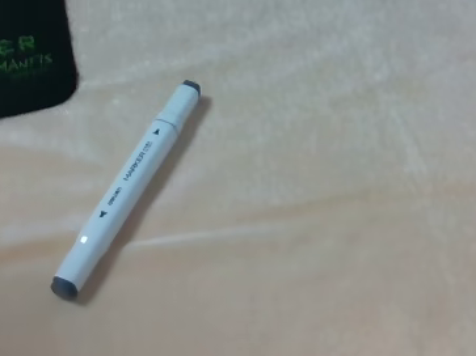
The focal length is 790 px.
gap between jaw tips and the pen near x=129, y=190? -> 0.311 meters
